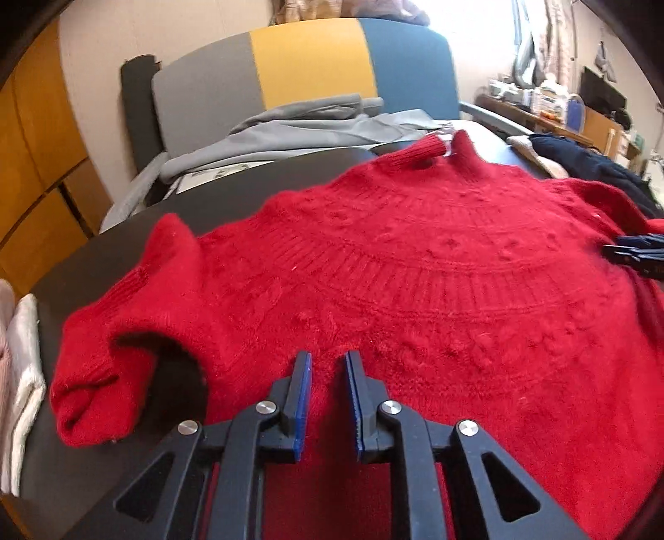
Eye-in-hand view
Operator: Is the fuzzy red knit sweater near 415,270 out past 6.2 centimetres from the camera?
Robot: Yes.
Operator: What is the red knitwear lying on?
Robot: a dark table
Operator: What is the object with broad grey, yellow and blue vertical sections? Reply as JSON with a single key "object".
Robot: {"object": "chair backrest"}
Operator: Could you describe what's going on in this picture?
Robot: A red knit sweater is spread out on a dark surface, with a pair of black gripper jaws reaching in from the bottom and another black gripper at the right edge. Behind it are a chair with a grey, yellow and blue back and some grey fabric. Wooden cabinet doors are on the left, and a cluttered desk is in the background on the right.
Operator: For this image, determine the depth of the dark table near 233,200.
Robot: I'd say 29.8 centimetres.
